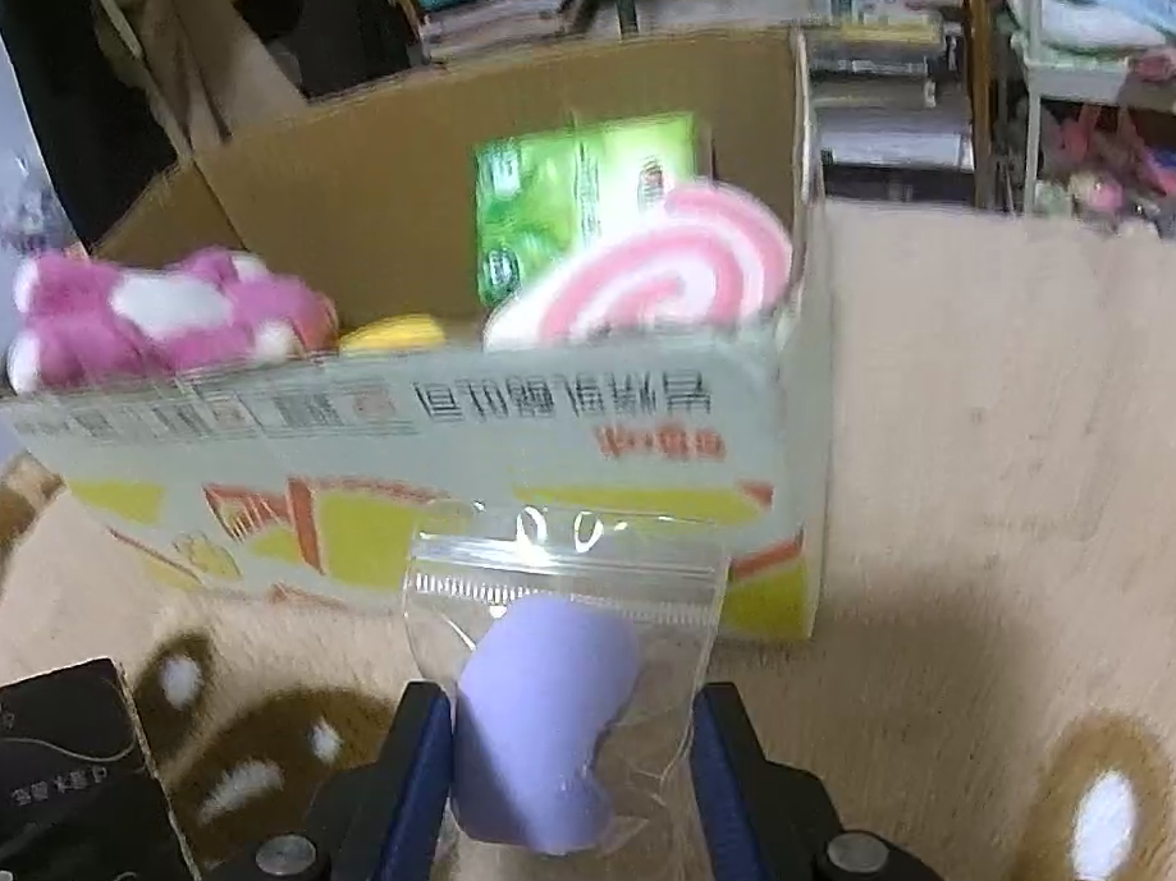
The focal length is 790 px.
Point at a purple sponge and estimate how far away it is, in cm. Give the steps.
Position in the image: (548, 679)
Edges: (517, 844), (562, 597)
Size in pixels = sqrt((562 - 517)^2 + (844 - 597)^2) = 251 px
Physical size ≈ 4.0 cm
Depth = focal length * physical size / size in pixels = 790 * 4.0 / 251 = 12.6 cm
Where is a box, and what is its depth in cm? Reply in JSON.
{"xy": [286, 482], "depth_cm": 19.0}
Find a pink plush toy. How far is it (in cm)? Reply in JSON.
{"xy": [100, 321], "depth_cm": 21.1}
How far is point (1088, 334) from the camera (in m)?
0.236
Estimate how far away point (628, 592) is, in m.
0.131
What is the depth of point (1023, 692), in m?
0.178
